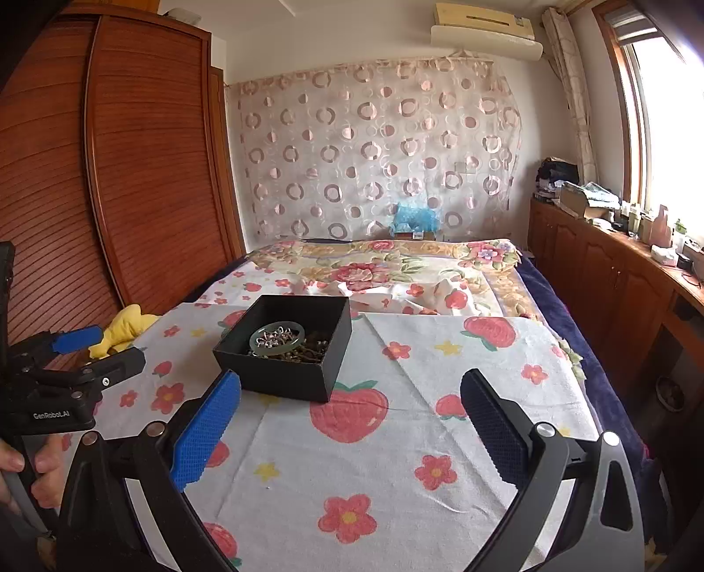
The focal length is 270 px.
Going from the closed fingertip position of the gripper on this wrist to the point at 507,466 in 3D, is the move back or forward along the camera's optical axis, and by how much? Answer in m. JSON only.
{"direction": "back", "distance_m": 0.070}

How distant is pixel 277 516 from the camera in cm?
15.8

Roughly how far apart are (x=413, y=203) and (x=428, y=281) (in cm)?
116.5

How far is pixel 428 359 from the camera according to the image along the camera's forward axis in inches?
12.25

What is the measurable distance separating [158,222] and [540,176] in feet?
8.063

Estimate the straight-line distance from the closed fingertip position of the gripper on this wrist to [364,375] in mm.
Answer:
178

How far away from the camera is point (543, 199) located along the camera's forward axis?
5.270 feet

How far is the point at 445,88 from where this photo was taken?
1.474 m

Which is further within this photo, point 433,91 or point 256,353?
point 433,91

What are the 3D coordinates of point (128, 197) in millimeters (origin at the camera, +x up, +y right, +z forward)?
(365, -810, 691)

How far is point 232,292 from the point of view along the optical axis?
3.303ft

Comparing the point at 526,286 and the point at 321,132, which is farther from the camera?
the point at 321,132

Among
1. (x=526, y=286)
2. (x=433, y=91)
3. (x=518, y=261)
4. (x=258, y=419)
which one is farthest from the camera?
(x=433, y=91)

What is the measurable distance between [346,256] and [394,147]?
3.504 ft

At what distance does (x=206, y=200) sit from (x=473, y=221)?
185.7 cm

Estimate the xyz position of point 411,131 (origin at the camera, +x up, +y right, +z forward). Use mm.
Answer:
(1236, 455, 1713)

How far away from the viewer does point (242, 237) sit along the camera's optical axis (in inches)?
91.47

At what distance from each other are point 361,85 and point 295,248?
1.378 meters

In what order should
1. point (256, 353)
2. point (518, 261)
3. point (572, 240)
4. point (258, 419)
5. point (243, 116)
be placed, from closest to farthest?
1. point (258, 419)
2. point (256, 353)
3. point (518, 261)
4. point (572, 240)
5. point (243, 116)

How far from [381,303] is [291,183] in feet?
5.317

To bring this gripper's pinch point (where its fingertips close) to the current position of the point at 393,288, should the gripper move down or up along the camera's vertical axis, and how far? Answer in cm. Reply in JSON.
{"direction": "up", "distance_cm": 7.0}

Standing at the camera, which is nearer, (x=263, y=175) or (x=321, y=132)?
(x=321, y=132)

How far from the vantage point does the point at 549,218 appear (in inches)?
58.76

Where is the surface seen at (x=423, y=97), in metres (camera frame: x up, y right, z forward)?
(1.475, 0.543, 1.554)

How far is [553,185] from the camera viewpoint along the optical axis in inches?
57.17

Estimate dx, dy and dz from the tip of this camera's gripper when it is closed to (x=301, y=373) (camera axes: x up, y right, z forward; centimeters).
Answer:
(-3.6, -4.8, 12.0)

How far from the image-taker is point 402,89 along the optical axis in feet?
5.085
